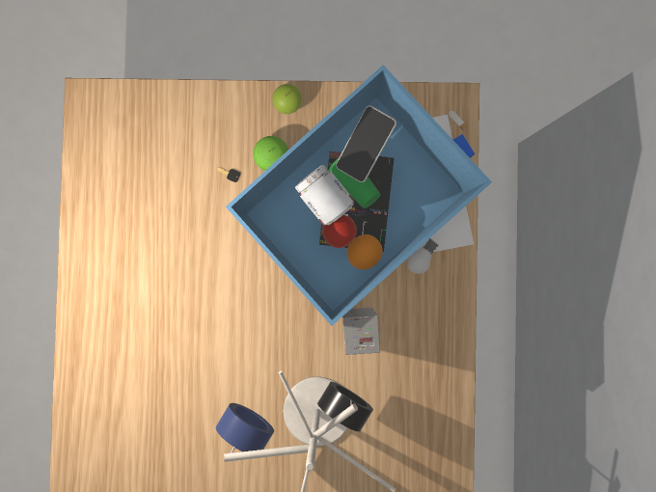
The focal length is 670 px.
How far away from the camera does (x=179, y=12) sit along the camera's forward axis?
2.333m

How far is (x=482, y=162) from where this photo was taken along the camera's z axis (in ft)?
7.575

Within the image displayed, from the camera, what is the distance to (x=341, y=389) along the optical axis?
1.382 meters

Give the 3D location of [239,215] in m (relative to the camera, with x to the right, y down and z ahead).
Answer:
(-0.169, -0.058, 1.286)

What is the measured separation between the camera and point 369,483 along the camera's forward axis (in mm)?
1472

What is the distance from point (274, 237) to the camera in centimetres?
148.0

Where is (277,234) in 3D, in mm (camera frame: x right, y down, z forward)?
(-112, -25, 1480)

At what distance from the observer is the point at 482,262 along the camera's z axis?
7.559ft

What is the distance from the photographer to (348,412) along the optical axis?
1221 millimetres

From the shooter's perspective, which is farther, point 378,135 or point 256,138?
point 256,138

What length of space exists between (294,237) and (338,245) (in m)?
0.142

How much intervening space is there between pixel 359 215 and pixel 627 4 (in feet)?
4.868

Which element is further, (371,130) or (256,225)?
(256,225)

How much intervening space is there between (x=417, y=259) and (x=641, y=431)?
54.8 cm

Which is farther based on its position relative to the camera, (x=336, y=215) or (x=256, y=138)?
(x=256, y=138)

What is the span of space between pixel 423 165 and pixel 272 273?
0.408 meters

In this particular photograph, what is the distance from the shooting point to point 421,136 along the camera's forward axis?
4.635 feet

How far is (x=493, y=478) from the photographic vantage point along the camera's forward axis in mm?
2293

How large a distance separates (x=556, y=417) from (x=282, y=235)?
954 mm

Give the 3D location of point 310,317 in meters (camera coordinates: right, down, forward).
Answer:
(-0.039, 0.157, 1.479)

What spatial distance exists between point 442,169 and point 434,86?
18.4 cm
